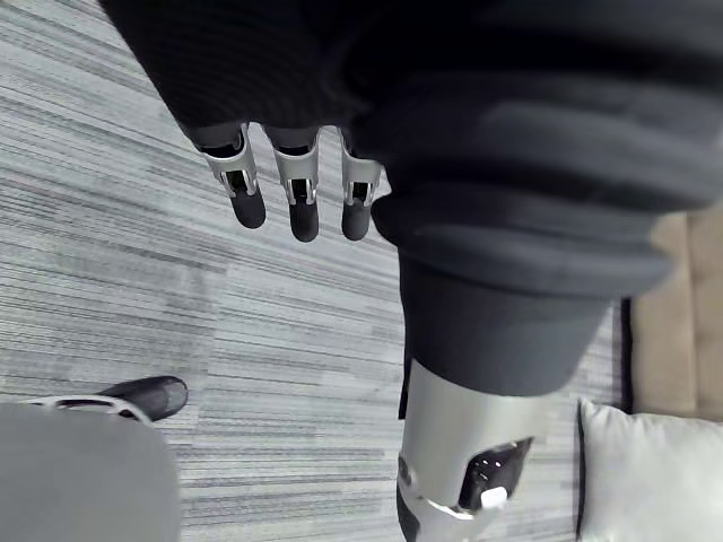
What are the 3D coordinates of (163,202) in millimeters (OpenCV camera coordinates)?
(-338, -129, 560)

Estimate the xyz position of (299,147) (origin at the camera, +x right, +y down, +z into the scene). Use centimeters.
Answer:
(-2.4, -4.7, 11.9)

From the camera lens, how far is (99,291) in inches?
20.24

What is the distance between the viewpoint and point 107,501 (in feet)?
0.58

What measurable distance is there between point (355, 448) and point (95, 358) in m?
0.47

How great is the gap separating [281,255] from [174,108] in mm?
576

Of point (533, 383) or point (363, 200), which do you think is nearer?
point (533, 383)

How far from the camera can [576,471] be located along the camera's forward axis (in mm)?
1066

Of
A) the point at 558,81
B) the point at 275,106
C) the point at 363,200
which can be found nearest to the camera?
the point at 558,81

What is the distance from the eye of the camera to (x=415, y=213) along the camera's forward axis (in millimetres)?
59

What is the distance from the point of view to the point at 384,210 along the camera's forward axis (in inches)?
2.58

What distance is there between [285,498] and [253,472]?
0.08 m

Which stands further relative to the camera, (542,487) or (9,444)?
(542,487)

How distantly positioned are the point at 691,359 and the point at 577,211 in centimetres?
138.0

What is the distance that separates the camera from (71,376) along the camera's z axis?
49.1cm

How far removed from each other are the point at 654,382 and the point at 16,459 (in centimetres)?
145.7

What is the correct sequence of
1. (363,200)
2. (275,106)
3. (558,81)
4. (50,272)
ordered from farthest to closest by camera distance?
(50,272) → (363,200) → (275,106) → (558,81)

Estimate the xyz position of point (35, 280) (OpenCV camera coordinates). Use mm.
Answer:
(-474, -1, 482)

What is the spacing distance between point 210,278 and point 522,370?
0.60 m

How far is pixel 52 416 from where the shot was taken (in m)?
0.19

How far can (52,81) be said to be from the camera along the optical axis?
1.673 ft

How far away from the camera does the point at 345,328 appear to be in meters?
0.70

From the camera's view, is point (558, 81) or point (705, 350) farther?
point (705, 350)
